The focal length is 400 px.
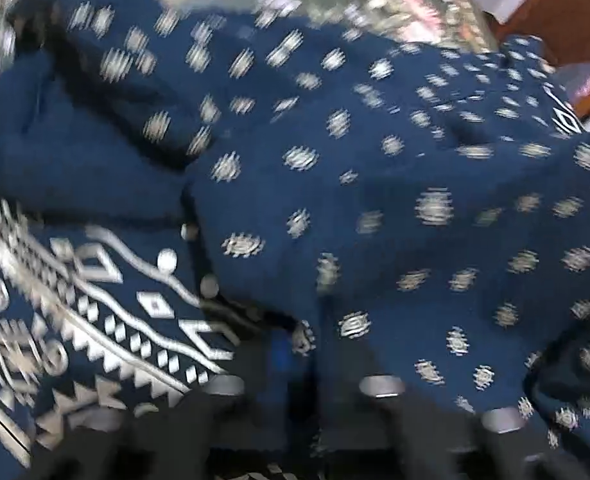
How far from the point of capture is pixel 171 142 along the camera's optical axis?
0.503 ft

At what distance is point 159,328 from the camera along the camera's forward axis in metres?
0.139

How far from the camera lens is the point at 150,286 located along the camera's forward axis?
14.5 cm

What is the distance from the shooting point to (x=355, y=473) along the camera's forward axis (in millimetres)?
73

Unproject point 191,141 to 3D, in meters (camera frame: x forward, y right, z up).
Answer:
(0.153, -0.042, 0.039)

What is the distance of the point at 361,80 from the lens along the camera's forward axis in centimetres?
19.4

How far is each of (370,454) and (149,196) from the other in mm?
128

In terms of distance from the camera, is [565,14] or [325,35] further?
[565,14]

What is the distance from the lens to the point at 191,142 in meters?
0.153

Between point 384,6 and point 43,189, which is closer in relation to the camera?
point 43,189

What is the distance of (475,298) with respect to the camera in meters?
0.147

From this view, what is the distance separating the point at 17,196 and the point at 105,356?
0.080m

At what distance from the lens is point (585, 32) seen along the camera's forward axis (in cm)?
137.1

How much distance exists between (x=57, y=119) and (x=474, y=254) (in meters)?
0.194

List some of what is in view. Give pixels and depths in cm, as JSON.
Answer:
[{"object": "garment", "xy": [431, 193], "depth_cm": 13.8}]

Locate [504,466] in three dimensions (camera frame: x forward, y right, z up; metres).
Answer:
(0.057, 0.038, -0.043)

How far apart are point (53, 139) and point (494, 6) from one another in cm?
251.0
